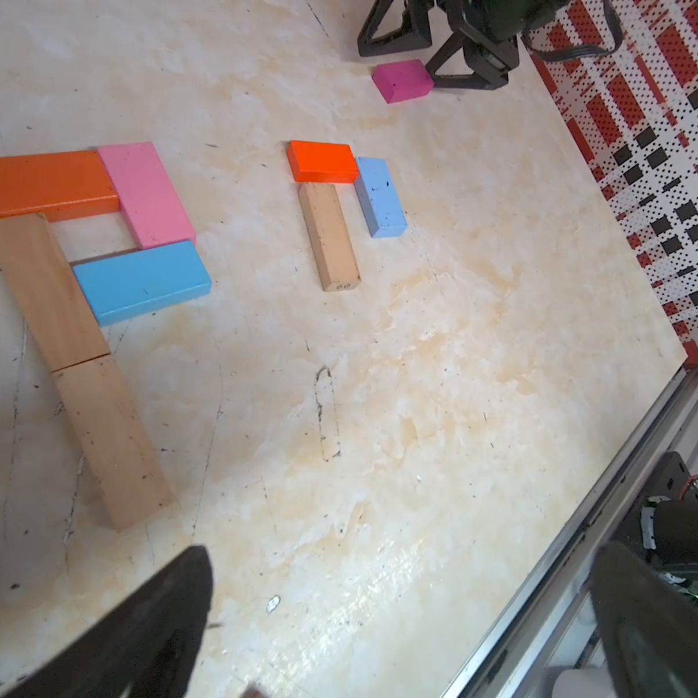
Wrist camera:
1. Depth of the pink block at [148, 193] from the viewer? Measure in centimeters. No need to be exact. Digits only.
22
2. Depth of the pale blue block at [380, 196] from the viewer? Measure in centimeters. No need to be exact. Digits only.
31
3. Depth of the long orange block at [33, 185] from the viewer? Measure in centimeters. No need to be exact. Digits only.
20
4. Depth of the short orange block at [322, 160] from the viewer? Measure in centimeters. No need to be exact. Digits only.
30
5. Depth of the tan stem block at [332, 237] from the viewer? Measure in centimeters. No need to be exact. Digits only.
28
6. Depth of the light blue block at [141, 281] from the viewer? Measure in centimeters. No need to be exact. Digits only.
21
